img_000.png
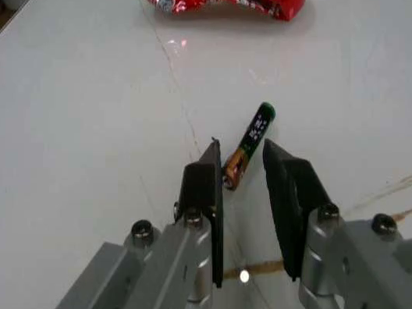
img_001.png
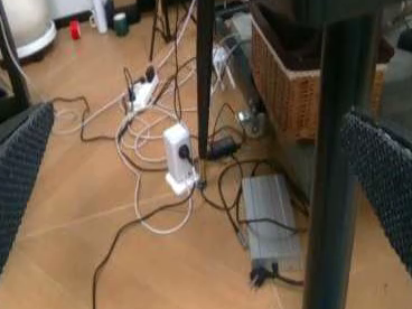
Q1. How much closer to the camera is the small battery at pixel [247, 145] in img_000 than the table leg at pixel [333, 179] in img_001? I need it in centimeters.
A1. 24.5 cm

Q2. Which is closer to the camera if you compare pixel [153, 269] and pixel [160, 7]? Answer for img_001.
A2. Pixel [153, 269]

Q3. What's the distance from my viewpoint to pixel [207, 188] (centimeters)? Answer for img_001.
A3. About 126.2 cm

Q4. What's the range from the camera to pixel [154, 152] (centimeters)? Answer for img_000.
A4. About 13.9 cm

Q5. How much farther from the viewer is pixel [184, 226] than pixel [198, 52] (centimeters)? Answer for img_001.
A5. About 15.4 cm

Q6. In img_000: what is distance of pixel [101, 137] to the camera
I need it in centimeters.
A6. About 15.0 cm

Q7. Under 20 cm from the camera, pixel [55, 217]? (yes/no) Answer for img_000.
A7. Yes

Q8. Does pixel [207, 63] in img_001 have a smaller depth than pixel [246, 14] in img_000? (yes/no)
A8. No

